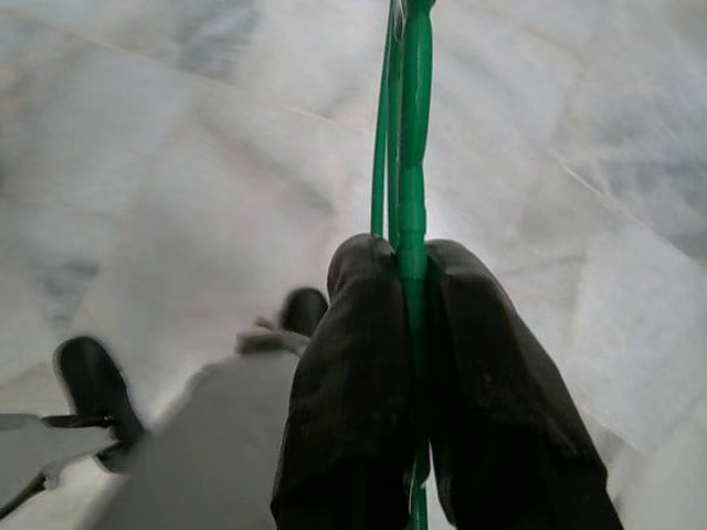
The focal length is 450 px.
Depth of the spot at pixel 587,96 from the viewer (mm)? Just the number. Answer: 659
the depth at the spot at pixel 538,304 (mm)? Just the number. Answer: 662
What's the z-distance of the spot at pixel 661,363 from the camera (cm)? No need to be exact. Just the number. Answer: 69
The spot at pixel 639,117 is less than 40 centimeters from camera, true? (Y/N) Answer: N
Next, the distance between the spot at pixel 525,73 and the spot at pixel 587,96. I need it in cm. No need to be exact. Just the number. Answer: 10
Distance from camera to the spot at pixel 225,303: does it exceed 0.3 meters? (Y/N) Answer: Y
